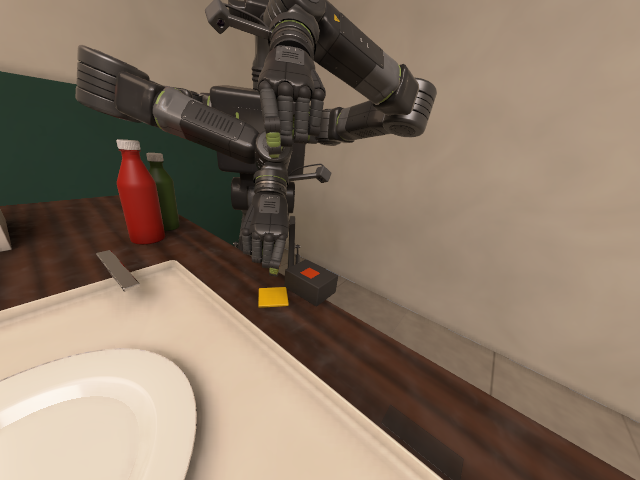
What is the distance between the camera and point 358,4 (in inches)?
51.27

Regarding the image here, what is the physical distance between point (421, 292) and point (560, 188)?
0.848 metres

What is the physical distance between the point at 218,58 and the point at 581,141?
1.981 metres

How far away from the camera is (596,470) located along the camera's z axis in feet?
0.744

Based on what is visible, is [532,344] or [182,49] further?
[182,49]

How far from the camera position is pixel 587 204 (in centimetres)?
96.9

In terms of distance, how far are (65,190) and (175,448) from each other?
1545 mm

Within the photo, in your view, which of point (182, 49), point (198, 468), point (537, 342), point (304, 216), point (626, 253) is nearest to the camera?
point (198, 468)

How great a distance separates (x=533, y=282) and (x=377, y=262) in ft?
2.695

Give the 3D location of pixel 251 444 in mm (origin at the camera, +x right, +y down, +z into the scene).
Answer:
(-63, 189, 215)

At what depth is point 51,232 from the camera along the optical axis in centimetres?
54.1

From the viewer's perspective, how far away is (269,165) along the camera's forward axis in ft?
1.375

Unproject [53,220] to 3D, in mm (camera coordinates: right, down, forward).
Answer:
(-686, -50, 599)

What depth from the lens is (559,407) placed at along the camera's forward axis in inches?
42.19

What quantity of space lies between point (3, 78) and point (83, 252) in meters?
1.104

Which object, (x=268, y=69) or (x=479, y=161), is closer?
(x=268, y=69)

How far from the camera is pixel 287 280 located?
430 millimetres

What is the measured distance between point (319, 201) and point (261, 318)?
1.536 metres

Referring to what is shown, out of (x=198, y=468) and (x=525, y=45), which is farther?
(x=525, y=45)

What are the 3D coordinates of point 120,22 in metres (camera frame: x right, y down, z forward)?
(-0.979, -1.067, 1.143)

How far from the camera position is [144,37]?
4.019 ft

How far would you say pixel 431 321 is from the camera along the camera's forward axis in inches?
59.68

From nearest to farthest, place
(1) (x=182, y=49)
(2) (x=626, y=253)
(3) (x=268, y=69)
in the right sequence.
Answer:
(3) (x=268, y=69)
(2) (x=626, y=253)
(1) (x=182, y=49)
